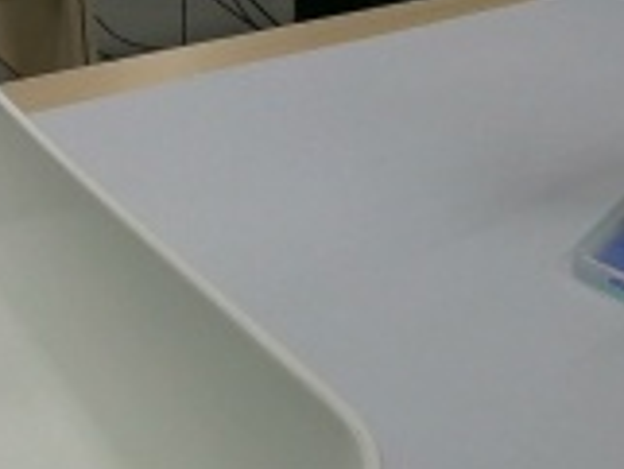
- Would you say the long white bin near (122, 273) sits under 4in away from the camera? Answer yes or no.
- no
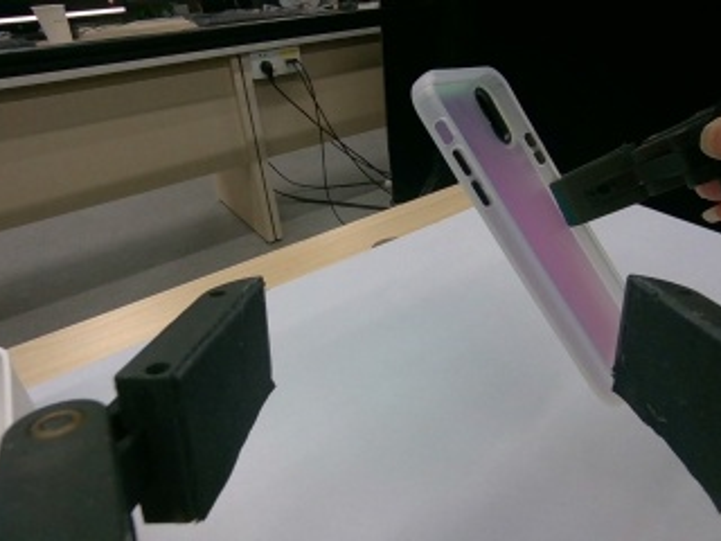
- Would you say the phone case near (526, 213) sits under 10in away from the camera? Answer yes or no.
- yes
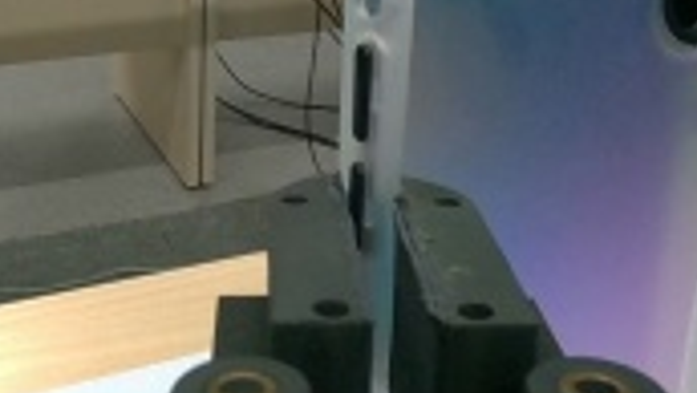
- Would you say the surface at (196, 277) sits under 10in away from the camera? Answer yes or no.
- no
